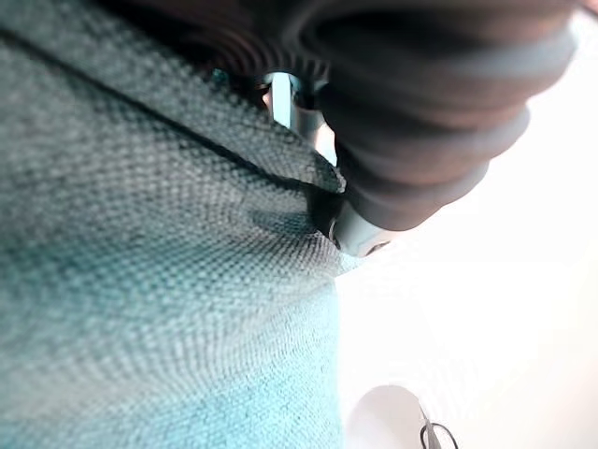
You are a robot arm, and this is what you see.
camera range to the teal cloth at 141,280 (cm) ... 7.1
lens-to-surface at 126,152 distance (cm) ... 6.4
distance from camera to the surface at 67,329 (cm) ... 6.1
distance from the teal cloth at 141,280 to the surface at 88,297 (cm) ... 1.1
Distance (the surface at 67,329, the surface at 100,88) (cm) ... 5.2
